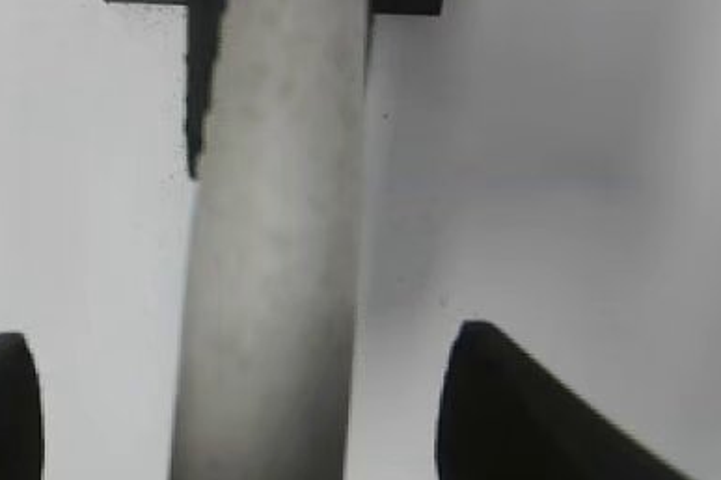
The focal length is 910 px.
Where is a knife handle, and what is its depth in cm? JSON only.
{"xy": [276, 170], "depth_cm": 8.0}
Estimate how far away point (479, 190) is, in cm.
23.3
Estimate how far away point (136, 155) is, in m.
0.23
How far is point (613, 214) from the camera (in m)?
0.23
